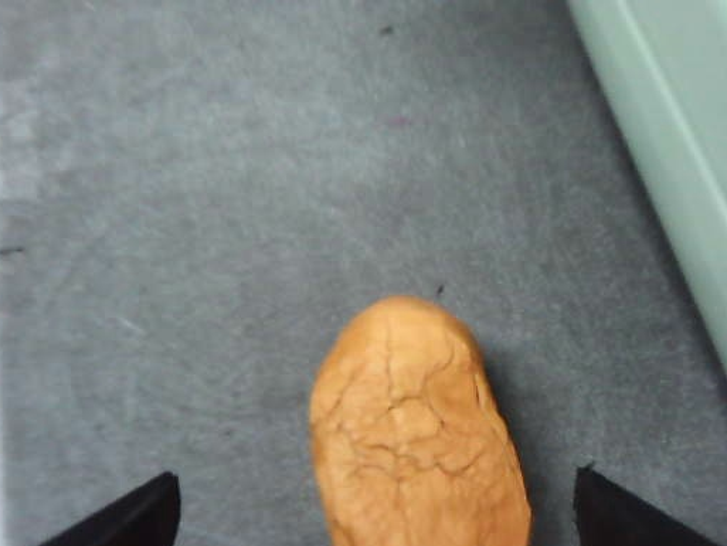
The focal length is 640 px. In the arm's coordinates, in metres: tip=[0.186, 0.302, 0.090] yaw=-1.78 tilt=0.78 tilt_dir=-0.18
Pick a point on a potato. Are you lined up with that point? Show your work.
Potato: at (420, 482)
Spot straight below the gripper: (382, 509)
Error right in the image: about 0.009 m
Error up in the image: about 0.006 m
Image right, in the arm's axes = (cos(yaw), sin(yaw)) = (cos(-1.78), sin(-1.78)) = (-0.208, -0.978)
Image up, in the arm's axes = (-sin(yaw), cos(yaw)) = (0.978, -0.208)
Move = error right * image right + error up * image up = 0.009 * (-0.208, -0.978) + 0.006 * (0.978, -0.208) = (0.004, -0.010) m
New position = tip + move = (0.186, 0.302) + (0.004, -0.010) = (0.190, 0.292) m
Distance to move = sqrt(0.004^2 + (-0.010)^2) = 0.011 m
Lined up (within 0.02 m)? 0.011 < 0.02, so yes
